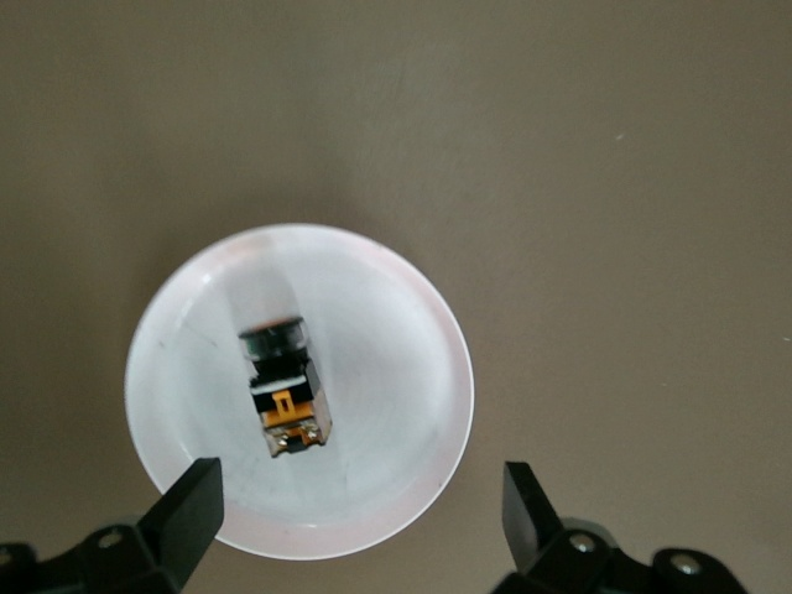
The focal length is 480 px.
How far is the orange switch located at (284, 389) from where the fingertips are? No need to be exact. 9 cm in a straight line.
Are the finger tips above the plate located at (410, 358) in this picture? No.
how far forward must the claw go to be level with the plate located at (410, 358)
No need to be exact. Approx. 11 cm.
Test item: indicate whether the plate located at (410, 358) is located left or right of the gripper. From what I can see, right.
